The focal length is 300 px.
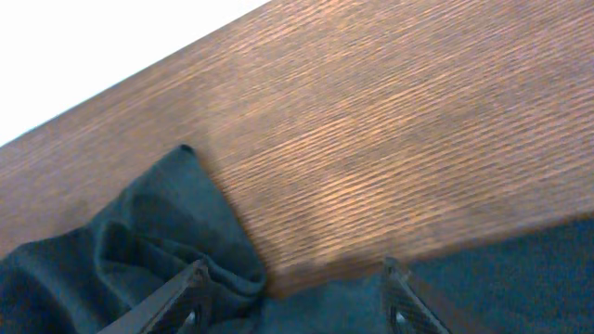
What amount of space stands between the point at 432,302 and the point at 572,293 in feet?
0.266

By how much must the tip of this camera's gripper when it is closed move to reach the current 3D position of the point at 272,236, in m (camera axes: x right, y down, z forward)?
(-0.011, -0.001, 0.050)

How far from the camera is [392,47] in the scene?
5.76 inches

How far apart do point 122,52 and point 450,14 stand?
7.91 inches

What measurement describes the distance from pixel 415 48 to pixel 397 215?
80 millimetres

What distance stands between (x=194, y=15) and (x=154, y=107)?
64 mm

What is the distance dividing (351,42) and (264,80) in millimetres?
50

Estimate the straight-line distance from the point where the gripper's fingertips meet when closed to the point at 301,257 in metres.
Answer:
0.045

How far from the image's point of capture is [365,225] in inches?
5.26

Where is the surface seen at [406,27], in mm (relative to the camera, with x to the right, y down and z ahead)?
(53, -69, 146)

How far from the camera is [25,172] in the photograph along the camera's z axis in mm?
207

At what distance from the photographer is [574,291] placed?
10.6 cm

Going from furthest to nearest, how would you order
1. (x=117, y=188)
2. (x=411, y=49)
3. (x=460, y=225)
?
(x=117, y=188), (x=411, y=49), (x=460, y=225)

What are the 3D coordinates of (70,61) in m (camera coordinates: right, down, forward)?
(-0.167, -0.078, 0.218)

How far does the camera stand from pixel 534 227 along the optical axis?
11.5 centimetres

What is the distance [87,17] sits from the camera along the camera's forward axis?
220 millimetres

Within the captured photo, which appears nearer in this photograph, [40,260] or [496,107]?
[496,107]

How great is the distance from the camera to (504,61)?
0.426 feet

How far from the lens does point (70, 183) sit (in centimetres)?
19.3

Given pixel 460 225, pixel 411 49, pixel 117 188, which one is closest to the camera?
pixel 460 225

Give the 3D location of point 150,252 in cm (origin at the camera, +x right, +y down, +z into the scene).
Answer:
(-7.7, 4.5, 15.7)

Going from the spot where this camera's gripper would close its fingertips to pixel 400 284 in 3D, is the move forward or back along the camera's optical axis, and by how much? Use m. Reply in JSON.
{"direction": "back", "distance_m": 0.017}

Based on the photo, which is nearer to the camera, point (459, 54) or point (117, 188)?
point (459, 54)

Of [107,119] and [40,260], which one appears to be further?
[107,119]

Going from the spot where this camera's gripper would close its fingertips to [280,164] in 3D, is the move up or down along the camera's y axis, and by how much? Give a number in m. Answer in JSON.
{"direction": "up", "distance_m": 0.035}

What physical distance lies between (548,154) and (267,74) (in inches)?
5.22

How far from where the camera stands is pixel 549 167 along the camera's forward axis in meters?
0.117
